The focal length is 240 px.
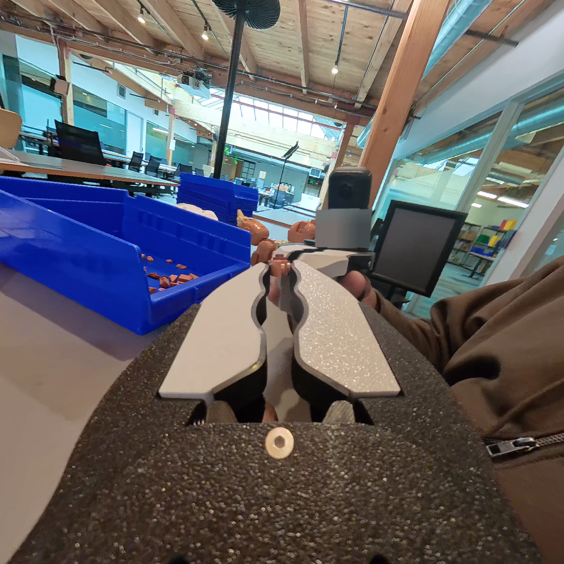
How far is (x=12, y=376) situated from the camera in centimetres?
17.8

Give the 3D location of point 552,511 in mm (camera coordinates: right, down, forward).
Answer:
(171, 145, 150)

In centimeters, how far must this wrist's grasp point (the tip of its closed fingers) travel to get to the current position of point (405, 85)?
195.2

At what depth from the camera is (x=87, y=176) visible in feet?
5.88

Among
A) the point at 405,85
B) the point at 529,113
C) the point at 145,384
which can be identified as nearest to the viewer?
the point at 145,384

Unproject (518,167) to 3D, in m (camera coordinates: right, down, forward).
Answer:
(4.360, -2.113, 4.371)

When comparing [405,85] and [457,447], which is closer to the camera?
[457,447]

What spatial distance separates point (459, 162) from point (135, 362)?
5.23m

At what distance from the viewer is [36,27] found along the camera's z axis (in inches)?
190.69

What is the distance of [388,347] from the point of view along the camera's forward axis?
0.250ft

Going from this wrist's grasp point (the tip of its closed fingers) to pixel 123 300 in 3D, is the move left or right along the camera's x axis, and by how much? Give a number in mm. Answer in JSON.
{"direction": "left", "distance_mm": 157}

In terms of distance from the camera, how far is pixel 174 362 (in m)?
0.07

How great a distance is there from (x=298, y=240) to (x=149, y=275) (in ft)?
0.88

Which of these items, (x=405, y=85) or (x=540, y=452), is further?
(x=405, y=85)

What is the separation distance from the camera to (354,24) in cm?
337.7

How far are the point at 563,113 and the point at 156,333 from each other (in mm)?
4250

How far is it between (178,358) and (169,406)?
0.01m

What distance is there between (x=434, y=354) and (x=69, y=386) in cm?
43.7

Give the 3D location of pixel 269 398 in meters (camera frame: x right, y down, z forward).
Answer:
(-0.012, 0.109, 0.221)

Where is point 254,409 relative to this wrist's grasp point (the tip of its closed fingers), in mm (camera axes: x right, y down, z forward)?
(-23, 118, 56)

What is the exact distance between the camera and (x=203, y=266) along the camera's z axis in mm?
431

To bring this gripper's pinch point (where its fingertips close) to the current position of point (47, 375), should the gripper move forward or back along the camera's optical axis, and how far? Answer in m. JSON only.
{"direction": "forward", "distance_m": 0.041}

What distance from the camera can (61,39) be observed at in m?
5.00

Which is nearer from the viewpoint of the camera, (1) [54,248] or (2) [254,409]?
(2) [254,409]

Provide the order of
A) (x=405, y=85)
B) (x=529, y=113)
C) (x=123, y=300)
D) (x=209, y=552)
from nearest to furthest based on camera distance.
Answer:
(x=209, y=552)
(x=123, y=300)
(x=405, y=85)
(x=529, y=113)

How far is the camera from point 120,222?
46.5 centimetres

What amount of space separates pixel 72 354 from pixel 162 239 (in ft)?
0.92
